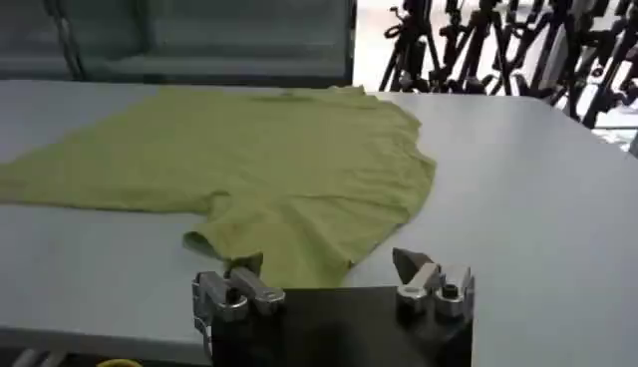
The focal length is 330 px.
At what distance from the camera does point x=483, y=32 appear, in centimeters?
124.4 centimetres.
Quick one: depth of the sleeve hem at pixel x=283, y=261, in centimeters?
27.4 centimetres.
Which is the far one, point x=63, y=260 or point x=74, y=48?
Point x=74, y=48.
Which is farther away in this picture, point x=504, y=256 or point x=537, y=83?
Point x=537, y=83.
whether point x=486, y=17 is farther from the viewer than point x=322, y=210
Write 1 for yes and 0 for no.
1
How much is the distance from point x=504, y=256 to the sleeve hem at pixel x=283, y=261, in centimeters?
19.1 centimetres.
